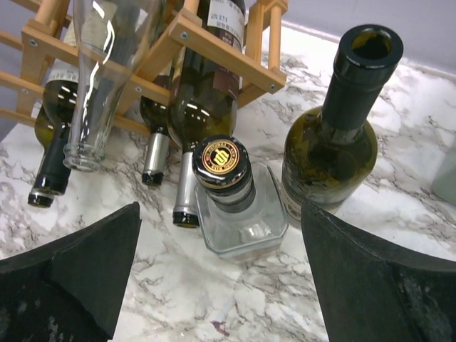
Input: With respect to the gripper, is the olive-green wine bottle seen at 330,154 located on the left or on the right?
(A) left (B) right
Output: B
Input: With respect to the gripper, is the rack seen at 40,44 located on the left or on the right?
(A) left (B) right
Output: A
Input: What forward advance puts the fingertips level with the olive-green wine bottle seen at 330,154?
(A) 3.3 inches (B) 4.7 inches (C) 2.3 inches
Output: C
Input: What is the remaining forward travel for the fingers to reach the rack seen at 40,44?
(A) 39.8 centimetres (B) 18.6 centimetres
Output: B
